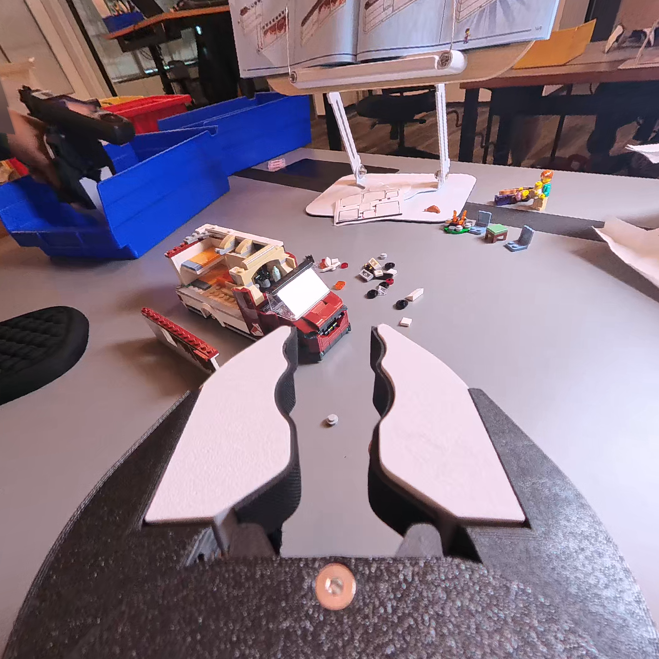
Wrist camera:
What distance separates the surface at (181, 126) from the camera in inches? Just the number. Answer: 32.5
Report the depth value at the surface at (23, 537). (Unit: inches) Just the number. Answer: 7.8
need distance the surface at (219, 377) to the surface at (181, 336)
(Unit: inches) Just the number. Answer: 7.6
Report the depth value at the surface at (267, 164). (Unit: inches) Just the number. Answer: 30.3
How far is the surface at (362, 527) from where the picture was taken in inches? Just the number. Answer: 6.8
